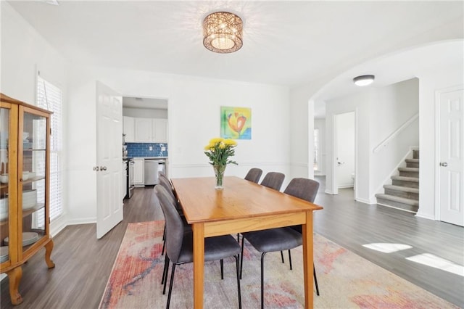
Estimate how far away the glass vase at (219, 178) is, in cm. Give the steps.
Endpoints: (219, 165), (219, 189)
Actual size ≈ 25.9 cm
Size in pixels = 189 - 165 = 24 px
Focal length ≈ 210 px
Depth = focal length * actual size / size in pixels = 210 * 25.9 / 24 = 226.6 cm
